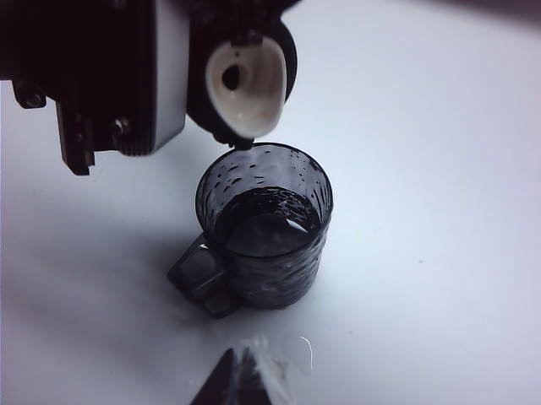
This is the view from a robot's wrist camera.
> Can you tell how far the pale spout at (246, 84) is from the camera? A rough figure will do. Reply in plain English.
That's 19 centimetres.
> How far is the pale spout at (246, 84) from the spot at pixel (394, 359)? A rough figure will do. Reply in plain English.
20 centimetres
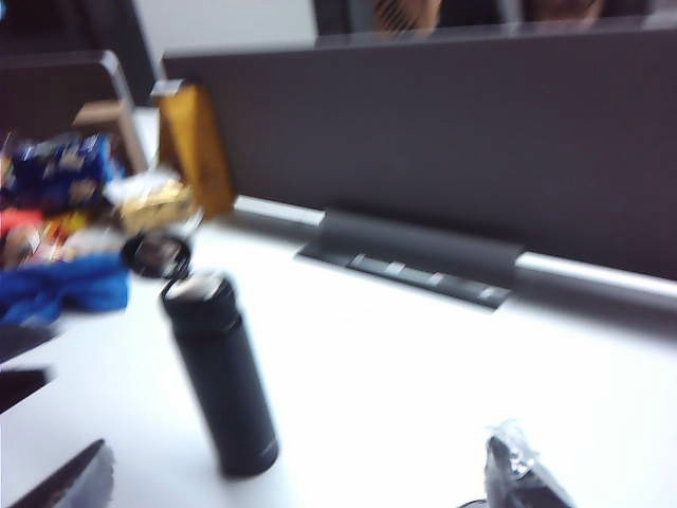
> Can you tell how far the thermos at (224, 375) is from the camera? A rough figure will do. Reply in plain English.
That's 40 centimetres.
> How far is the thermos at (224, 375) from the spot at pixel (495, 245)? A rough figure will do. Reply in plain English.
45 centimetres
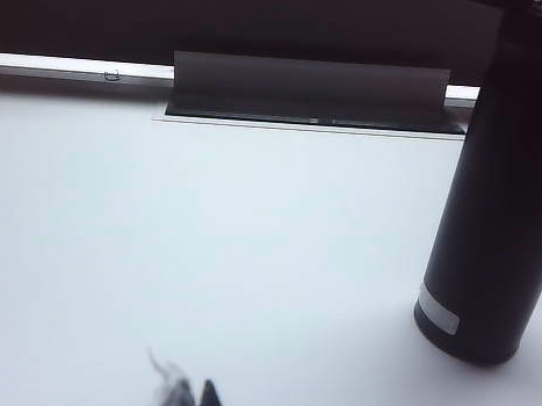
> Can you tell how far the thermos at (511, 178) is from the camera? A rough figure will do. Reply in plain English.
That's 28 centimetres.
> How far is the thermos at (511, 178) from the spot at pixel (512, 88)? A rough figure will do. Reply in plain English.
5 centimetres
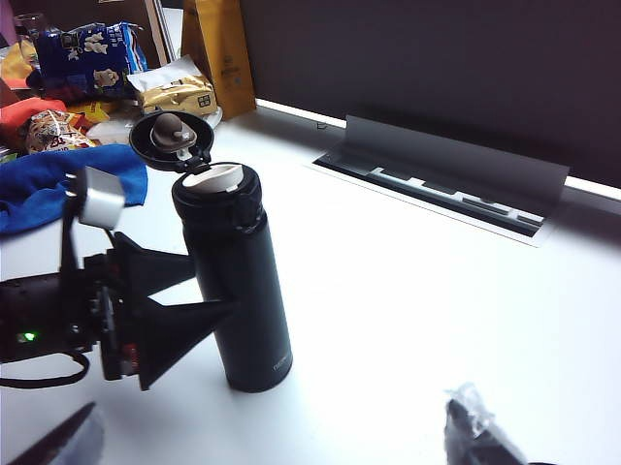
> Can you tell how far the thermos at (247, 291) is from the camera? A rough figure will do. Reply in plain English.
That's 33 centimetres.
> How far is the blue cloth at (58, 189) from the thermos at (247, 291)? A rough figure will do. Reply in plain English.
54 centimetres
